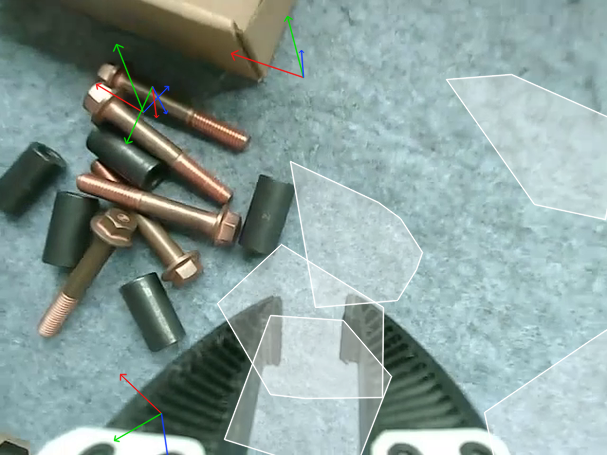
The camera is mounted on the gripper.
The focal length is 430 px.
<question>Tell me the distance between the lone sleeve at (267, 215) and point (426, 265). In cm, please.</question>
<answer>About 7.7 centimetres.</answer>
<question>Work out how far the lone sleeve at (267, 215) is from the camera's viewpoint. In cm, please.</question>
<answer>Its depth is about 18.9 centimetres.</answer>
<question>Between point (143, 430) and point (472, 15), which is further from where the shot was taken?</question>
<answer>It's point (472, 15).</answer>
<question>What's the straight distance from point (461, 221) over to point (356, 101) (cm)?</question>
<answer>Approximately 7.5 centimetres.</answer>
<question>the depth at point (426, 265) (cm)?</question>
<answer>Roughly 20.0 centimetres.</answer>
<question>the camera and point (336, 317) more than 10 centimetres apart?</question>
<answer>yes</answer>
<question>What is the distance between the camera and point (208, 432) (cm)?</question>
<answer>Around 7.7 centimetres.</answer>
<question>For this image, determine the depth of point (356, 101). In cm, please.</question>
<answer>Estimated at 20.3 centimetres.</answer>
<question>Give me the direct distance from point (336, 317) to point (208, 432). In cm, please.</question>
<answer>approx 12.9 centimetres</answer>
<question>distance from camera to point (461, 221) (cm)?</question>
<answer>19.9 centimetres, roughly.</answer>
